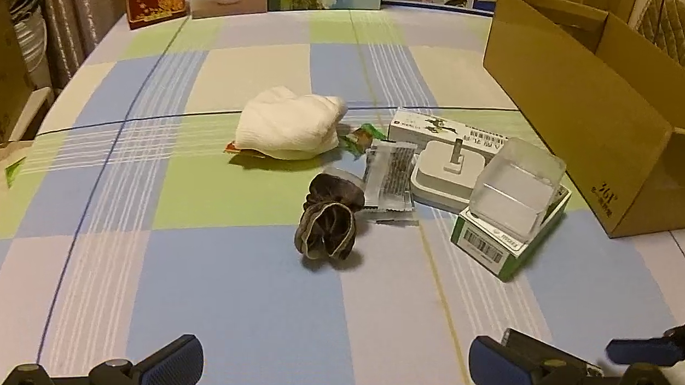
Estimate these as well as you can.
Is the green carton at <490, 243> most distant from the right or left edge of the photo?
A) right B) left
B
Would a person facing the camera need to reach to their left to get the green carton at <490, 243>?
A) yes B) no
A
